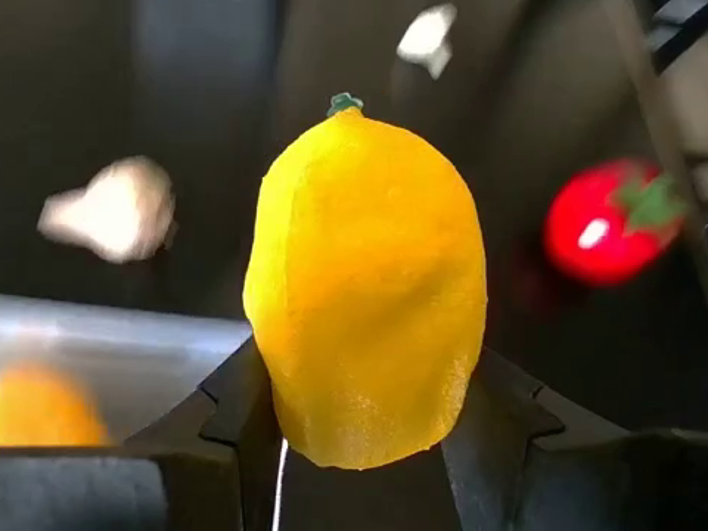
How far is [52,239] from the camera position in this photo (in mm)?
251

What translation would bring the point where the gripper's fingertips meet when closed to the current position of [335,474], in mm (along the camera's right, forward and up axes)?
(-11, 132, -86)

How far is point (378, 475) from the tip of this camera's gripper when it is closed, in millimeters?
164

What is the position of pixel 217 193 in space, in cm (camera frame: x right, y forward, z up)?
(-8.5, 29.0, 4.4)

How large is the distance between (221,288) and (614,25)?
0.449 meters

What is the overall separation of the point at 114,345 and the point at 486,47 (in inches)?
14.47

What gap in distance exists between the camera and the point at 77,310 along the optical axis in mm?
240

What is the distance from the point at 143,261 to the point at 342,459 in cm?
21.5

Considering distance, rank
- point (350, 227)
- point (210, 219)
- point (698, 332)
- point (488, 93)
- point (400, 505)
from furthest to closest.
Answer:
point (488, 93) → point (698, 332) → point (210, 219) → point (400, 505) → point (350, 227)

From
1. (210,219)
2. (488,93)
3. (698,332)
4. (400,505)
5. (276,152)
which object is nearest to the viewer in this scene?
(400,505)

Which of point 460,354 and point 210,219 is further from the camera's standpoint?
point 210,219

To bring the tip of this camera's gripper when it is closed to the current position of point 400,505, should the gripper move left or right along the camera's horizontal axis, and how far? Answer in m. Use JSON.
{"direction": "right", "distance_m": 0.022}

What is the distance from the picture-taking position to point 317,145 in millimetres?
78

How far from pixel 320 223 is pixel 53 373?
21.8cm

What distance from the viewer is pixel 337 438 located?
0.081 meters

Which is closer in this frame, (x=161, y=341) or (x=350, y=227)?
(x=350, y=227)

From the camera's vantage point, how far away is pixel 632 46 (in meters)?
0.463

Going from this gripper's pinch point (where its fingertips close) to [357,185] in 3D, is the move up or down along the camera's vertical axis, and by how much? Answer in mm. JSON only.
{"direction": "up", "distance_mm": 32}

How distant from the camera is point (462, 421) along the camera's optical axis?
0.082 m

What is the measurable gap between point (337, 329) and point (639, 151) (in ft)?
1.367

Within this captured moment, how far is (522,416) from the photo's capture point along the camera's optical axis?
67mm

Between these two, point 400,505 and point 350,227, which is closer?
point 350,227

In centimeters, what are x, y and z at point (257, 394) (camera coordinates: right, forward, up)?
(-1.5, 7.1, -1.9)

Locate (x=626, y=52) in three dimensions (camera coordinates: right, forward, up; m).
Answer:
(0.247, 0.457, 0.195)

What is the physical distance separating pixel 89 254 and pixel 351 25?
26.8 cm

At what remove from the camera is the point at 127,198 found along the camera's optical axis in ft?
0.764

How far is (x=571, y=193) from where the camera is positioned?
0.992 ft
